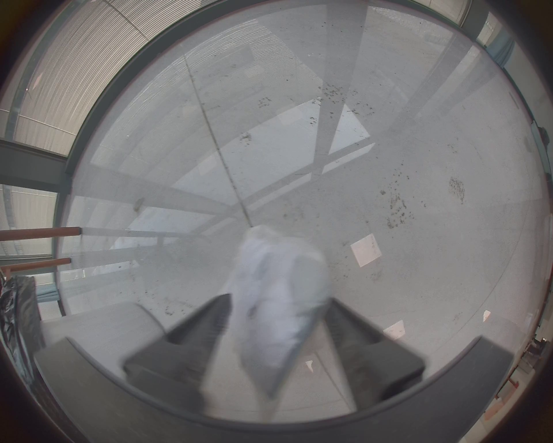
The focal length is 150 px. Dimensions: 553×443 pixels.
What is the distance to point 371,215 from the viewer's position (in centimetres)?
12.9

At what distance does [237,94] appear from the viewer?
16.8 centimetres

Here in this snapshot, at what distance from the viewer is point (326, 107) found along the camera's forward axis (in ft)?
0.478

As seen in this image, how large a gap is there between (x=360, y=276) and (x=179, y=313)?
0.223 m

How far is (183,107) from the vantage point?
184mm

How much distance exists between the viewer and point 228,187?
0.157 metres

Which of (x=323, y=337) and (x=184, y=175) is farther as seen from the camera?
(x=184, y=175)

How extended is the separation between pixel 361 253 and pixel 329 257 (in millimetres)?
32

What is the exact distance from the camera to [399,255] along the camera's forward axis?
0.391ft

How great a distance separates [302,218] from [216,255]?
9.9 cm

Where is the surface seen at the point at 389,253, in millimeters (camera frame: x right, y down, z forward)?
(111, 30, 122)

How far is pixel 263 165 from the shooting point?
0.152 meters

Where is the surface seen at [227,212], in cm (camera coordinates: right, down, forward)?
(-5.1, -1.0, 15.5)

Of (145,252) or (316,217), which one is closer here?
(316,217)

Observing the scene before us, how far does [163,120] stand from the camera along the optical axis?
18.9 centimetres

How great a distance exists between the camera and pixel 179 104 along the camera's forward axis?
18.7cm

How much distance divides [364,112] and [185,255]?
0.905 ft

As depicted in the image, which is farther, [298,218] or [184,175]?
[184,175]

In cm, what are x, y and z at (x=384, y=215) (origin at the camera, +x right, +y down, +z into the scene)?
(10.7, -0.6, 12.6)

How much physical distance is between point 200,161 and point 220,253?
4.52 inches

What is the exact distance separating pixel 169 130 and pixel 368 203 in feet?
0.968
